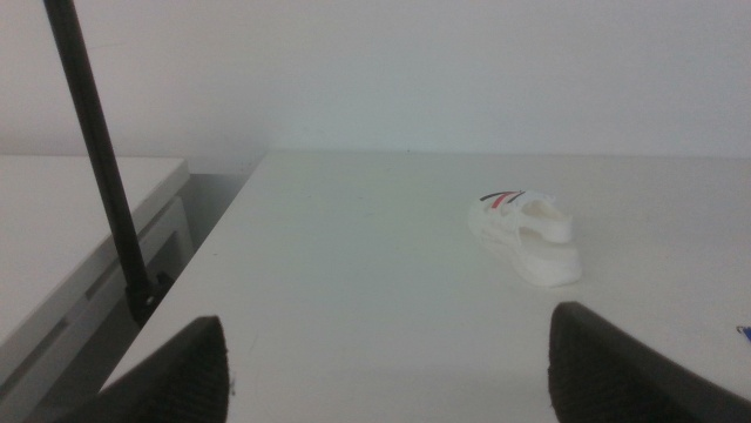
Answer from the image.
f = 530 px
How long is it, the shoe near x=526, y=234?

10.2cm

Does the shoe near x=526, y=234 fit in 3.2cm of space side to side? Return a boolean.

false

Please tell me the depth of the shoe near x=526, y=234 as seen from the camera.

42.0cm

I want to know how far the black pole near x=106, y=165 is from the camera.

42.7cm

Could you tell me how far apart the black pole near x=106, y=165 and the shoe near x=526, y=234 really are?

33.9cm

